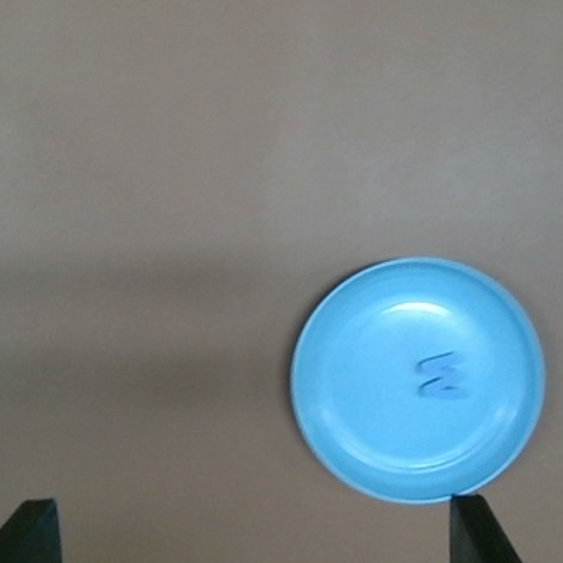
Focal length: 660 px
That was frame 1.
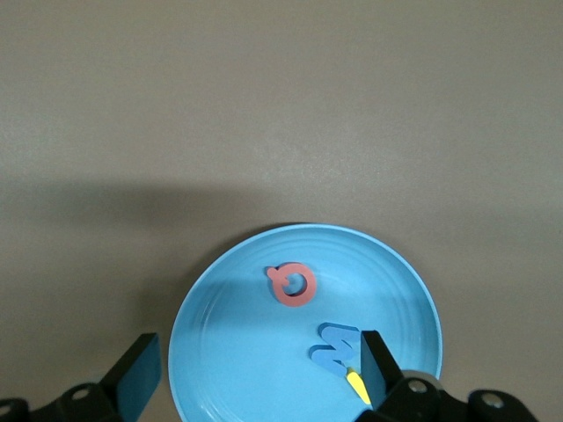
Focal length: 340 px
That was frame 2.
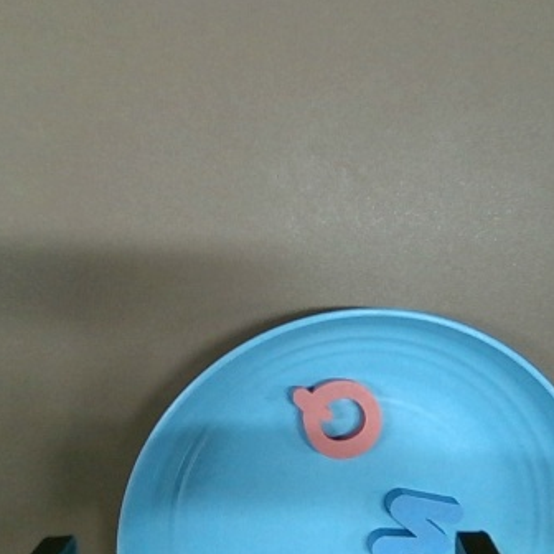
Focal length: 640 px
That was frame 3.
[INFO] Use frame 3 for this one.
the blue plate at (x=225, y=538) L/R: Left
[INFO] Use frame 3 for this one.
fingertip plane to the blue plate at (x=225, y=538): 9.5 cm
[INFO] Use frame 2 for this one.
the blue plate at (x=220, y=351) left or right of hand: Left
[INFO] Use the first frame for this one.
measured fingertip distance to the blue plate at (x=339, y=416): 38.5 cm
